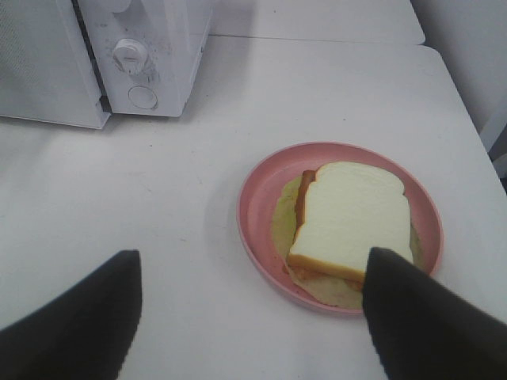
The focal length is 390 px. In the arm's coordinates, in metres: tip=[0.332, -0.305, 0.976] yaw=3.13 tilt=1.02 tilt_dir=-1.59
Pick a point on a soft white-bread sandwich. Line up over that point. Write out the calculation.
Soft white-bread sandwich: at (356, 210)
Where the gripper would land: below the image
Offset right in the image ≈ 0.111 m
Offset up in the image ≈ 0.160 m
Image right, in the arm's axes = (cos(yaw), sin(yaw)) = (cos(3.13), sin(3.13)) = (-1.000, 0.012)
Image up, in the arm's axes = (-sin(yaw), cos(yaw)) = (-0.012, -1.000)
Move = offset right · image right + offset up · image up = 0.111 · (-1.000, 0.012) + 0.160 · (-0.012, -1.000) = (-0.113, -0.159) m
Goal = tip + move = (0.332, -0.305) + (-0.113, -0.159) = (0.219, -0.464) m
Distance to move = √((-0.113)² + (-0.159)²) = 0.195 m
Lined up to begin with (within 0.02 m)? 0.195 ≥ 0.02, so no
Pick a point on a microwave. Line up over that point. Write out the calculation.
Microwave: at (81, 61)
Where the gripper would land: below the image
Offset right in the image ≈ -0.192 m
Offset up in the image ≈ 0.344 m
Image right, in the arm's axes = (cos(yaw), sin(yaw)) = (cos(3.13), sin(3.13)) = (-1.000, 0.012)
Image up, in the arm's axes = (-sin(yaw), cos(yaw)) = (-0.012, -1.000)
Move = offset right · image right + offset up · image up = -0.192 · (-1.000, 0.012) + 0.344 · (-0.012, -1.000) = (0.188, -0.346) m
Goal = tip + move = (0.332, -0.305) + (0.188, -0.346) = (0.520, -0.651) m
Distance to move = √(0.188² + (-0.346)²) = 0.394 m
Lined up to begin with (within 0.02 m)? 0.394 ≥ 0.02, so no
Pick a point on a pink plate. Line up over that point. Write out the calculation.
Pink plate: at (261, 190)
Where the gripper would land: below the image
Offset right in the image ≈ 0.021 m
Offset up in the image ≈ 0.213 m
Image right, in the arm's axes = (cos(yaw), sin(yaw)) = (cos(3.13), sin(3.13)) = (-1.000, 0.012)
Image up, in the arm's axes = (-sin(yaw), cos(yaw)) = (-0.012, -1.000)
Move = offset right · image right + offset up · image up = 0.021 · (-1.000, 0.012) + 0.213 · (-0.012, -1.000) = (-0.024, -0.213) m
Goal = tip + move = (0.332, -0.305) + (-0.024, -0.213) = (0.308, -0.518) m
Distance to move = √((-0.024)² + (-0.213)²) = 0.214 m
Lined up to begin with (within 0.02 m)? 0.214 ≥ 0.02, so no
